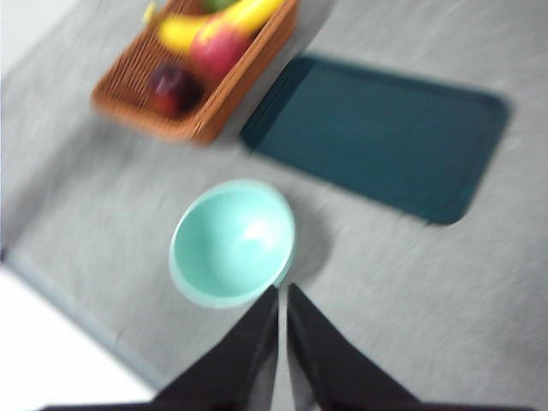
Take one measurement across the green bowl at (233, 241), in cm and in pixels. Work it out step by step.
Real size ≈ 12.1 cm
Opposite edges: (170, 244), (294, 244)
Apparent size = 294 - 170 = 124 px
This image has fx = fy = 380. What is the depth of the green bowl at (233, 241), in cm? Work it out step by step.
Depth = focal length * real size / apparent size = 380 * 12.1 / 124 = 37.1 cm
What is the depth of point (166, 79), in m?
0.47
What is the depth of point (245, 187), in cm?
38.1
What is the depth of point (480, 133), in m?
0.39
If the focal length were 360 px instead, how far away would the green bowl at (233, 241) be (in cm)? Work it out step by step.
Depth = focal length * real size / apparent size = 360 * 12.1 / 124 = 35.1 cm
